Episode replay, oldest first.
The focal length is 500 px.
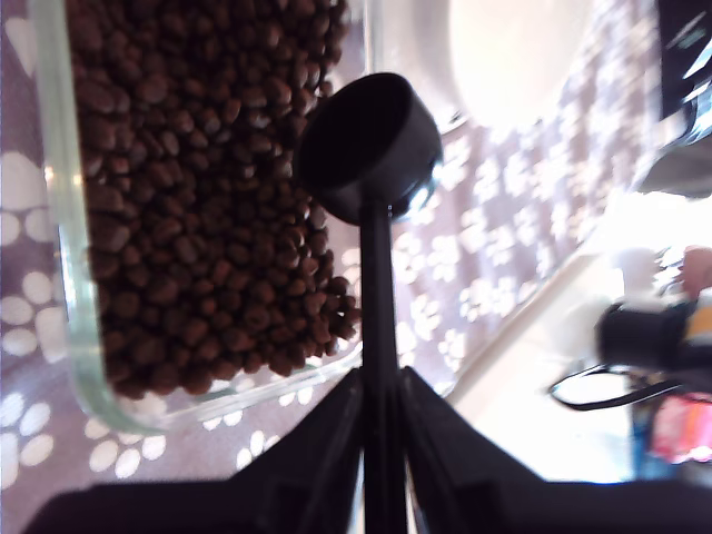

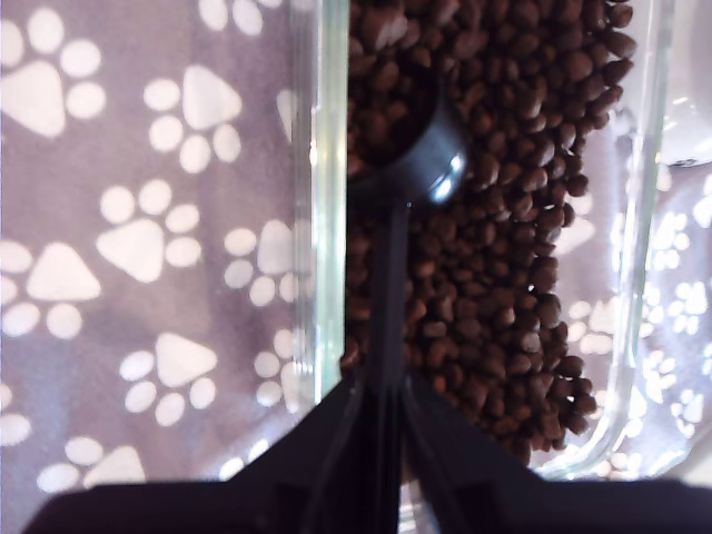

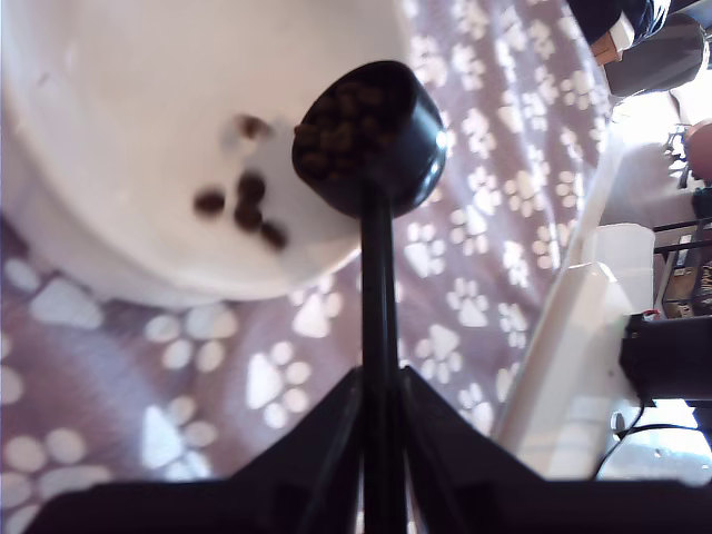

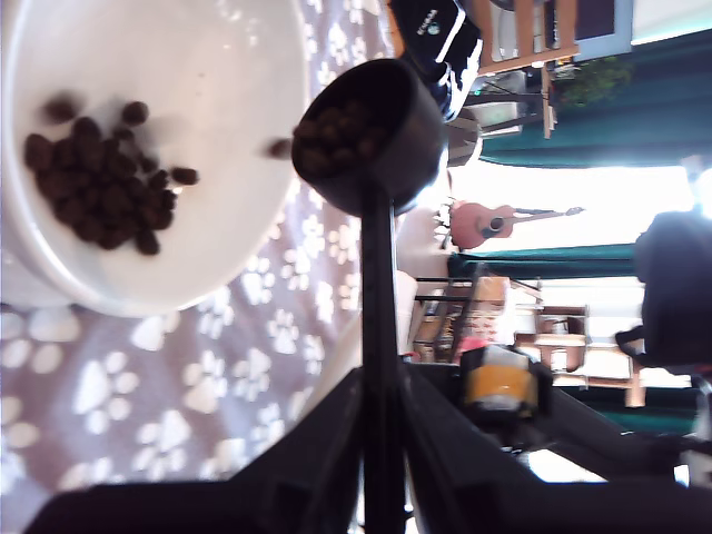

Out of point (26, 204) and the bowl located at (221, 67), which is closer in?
point (26, 204)
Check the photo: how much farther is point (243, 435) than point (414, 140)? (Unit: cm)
15.6 centimeters
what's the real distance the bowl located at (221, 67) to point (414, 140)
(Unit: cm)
10.3 centimeters
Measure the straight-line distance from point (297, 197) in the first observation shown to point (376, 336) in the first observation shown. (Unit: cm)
10.0 centimeters
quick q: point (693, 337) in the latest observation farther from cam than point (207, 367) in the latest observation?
no
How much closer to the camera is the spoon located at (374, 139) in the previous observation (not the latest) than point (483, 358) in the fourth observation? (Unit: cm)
29.7 centimeters
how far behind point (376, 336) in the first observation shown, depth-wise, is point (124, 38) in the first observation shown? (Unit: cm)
3.3 centimeters
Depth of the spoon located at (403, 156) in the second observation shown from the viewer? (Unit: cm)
14.6 centimeters
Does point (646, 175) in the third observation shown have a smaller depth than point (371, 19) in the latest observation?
no
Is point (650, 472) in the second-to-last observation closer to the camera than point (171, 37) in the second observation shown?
no
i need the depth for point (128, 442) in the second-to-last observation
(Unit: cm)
15.8 centimeters
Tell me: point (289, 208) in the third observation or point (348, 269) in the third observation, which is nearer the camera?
point (289, 208) in the third observation
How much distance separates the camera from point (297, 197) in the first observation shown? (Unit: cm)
20.7 centimeters
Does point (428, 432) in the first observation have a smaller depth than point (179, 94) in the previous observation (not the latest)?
yes
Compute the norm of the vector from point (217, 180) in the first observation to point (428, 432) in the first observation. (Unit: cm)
13.7 centimeters
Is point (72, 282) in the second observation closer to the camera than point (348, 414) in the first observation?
no
